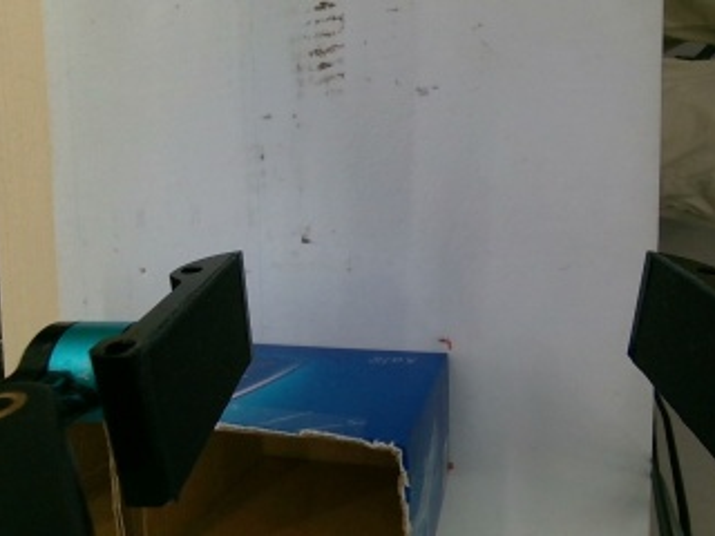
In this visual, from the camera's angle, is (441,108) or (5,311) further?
(5,311)

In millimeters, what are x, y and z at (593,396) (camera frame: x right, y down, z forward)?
(169, 92, 333)

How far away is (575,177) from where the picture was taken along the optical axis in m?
0.33

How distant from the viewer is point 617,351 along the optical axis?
326 mm

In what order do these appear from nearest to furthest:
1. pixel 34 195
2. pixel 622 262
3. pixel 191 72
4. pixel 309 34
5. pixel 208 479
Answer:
pixel 622 262
pixel 208 479
pixel 309 34
pixel 191 72
pixel 34 195

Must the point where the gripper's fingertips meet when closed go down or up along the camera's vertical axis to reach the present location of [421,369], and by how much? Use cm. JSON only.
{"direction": "down", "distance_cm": 6.0}

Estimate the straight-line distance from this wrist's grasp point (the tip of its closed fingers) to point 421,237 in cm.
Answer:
25.4

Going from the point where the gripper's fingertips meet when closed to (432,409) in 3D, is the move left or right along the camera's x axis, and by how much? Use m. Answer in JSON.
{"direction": "right", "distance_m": 0.025}

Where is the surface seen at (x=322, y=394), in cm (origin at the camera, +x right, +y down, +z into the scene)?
(-1.9, 7.0, 27.3)

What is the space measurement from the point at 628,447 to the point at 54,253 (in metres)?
0.51

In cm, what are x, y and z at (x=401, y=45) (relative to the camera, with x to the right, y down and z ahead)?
(3.3, -16.5, 35.8)

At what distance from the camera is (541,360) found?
342mm

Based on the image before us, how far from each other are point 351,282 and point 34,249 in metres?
0.32

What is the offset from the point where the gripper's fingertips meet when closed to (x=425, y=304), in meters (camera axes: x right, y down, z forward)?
(0.033, 0.020, 0.252)

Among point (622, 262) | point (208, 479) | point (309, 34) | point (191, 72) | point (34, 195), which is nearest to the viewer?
point (622, 262)

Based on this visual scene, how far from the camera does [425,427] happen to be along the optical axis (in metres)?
0.26

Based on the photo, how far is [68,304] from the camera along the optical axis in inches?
18.33

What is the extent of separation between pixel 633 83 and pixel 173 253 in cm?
37.9

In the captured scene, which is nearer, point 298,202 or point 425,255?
point 425,255

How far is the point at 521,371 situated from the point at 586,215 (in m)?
0.12

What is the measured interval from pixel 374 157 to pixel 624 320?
21.6 centimetres

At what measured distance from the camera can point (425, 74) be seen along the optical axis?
354 mm

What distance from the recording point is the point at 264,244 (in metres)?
0.40

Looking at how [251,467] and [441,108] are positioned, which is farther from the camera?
[251,467]

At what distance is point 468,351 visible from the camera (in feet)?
1.17

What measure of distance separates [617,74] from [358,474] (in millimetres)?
352

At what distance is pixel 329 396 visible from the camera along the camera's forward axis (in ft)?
0.89
